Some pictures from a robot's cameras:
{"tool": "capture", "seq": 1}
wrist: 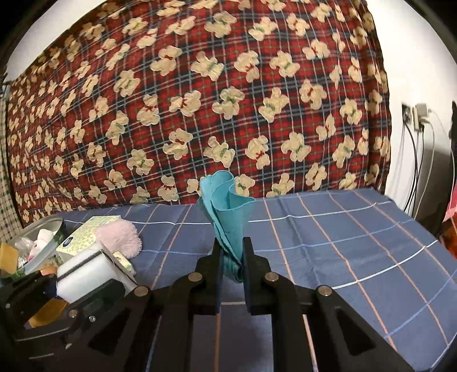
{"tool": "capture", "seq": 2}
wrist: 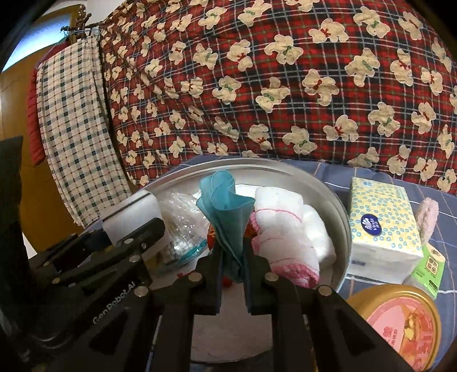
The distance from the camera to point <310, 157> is 367 mm.
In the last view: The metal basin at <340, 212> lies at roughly 137 mm from the camera.
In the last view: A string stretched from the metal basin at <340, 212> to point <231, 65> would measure 365 mm.
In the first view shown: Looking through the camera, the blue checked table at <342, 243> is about 241 mm away.
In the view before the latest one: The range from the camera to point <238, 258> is 102 mm.
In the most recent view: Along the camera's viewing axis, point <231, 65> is 310 mm out.
